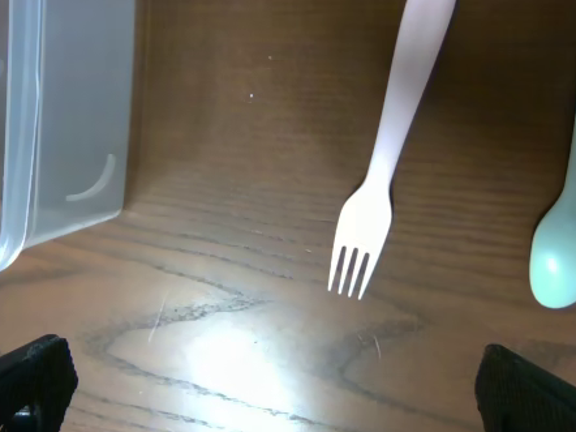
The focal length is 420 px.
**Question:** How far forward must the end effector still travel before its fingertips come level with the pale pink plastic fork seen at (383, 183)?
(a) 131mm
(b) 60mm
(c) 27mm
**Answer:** (a)

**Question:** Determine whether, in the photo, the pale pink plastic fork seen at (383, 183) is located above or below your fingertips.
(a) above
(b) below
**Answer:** (a)

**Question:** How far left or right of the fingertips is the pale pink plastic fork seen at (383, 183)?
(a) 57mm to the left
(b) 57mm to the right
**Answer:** (b)

